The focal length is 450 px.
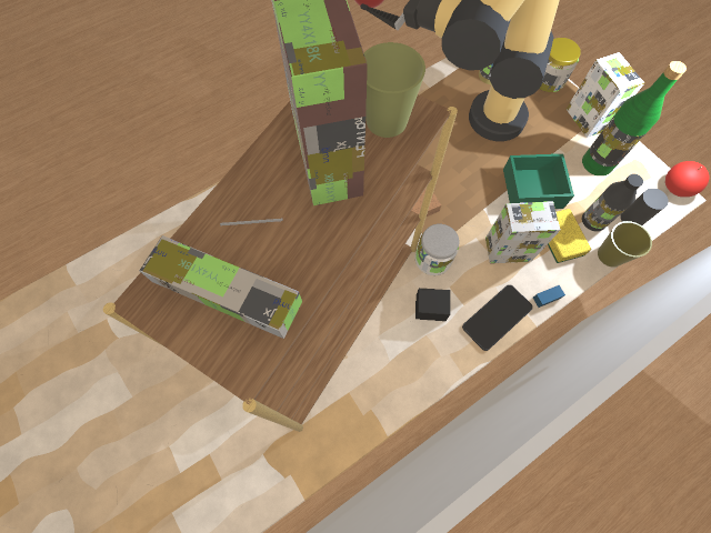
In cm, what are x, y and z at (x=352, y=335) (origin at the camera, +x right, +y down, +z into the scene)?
(-0.6, 14.5, 94.6)

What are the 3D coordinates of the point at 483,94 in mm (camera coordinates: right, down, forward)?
(326, -436, 1154)

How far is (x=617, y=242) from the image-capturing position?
3.344 ft

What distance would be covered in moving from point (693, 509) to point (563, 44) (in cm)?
157.0

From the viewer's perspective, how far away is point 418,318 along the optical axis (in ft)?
3.141

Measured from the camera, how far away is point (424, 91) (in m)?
1.203

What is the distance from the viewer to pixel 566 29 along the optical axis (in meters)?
2.398

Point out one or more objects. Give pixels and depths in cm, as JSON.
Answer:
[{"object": "cup", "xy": [627, 241], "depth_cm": 100.1}, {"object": "phone", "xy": [497, 318], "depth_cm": 95.9}, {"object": "jar", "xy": [560, 64], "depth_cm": 111.7}, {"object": "box", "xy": [326, 93], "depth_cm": 39.1}]

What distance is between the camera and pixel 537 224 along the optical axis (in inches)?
34.50

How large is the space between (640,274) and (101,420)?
1954 millimetres

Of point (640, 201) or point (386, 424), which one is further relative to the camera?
point (640, 201)

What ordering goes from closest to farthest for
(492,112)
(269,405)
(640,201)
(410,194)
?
1. (269,405)
2. (410,194)
3. (640,201)
4. (492,112)

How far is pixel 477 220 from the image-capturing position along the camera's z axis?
1.057m

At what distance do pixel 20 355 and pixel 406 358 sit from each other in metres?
0.796

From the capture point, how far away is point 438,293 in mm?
935

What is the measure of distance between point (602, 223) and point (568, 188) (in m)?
0.108

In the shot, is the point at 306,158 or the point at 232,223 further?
the point at 232,223

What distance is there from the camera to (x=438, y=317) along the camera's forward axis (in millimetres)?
939
